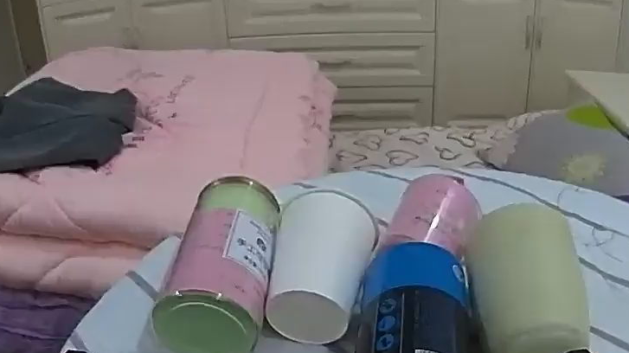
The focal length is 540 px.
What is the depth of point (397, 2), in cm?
189.9
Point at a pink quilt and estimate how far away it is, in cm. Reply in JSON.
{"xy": [217, 113], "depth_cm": 115.2}
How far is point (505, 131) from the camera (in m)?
1.64
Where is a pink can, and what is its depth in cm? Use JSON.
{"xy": [208, 312], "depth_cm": 29.9}
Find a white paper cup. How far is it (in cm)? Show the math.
Location: (328, 234)
Opposite edges: (300, 342), (338, 191)
Size in pixels = √((338 - 300)² + (342 - 191)²) = 156 px
Actual size ≈ 10.5 cm
Depth = focal length · actual size / size in pixels = 540 · 10.5 / 156 = 36.3 cm
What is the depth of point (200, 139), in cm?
103.7
